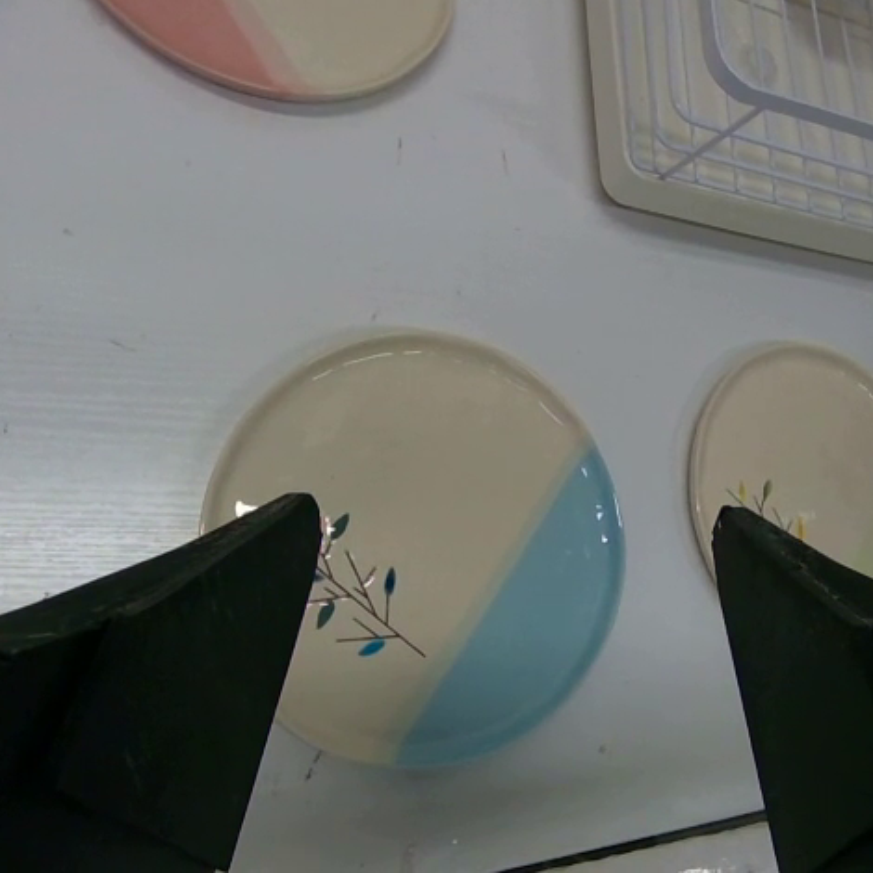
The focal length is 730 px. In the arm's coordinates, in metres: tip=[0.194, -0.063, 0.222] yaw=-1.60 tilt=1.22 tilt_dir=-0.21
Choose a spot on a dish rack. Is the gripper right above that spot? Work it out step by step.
Dish rack: at (762, 106)
Where the gripper would land: (333, 590)
Offset right in the picture ≈ 0.151 m
Offset up in the picture ≈ 0.214 m
Picture right, in the arm's axes = (cos(yaw), sin(yaw)) = (cos(-1.60), sin(-1.60)) = (-0.029, -1.000)
Picture up, in the arm's axes = (-sin(yaw), cos(yaw)) = (1.000, -0.029)
Move = offset right * picture right + offset up * picture up = 0.151 * (-0.029, -1.000) + 0.214 * (1.000, -0.029) = (0.210, -0.157) m
Target = tip + move = (0.194, -0.063) + (0.210, -0.157) = (0.404, -0.220) m
Distance to move = sqrt(0.210^2 + (-0.157)^2) = 0.262 m
Lined up (within 0.02 m)? 0.262 >= 0.02, so no
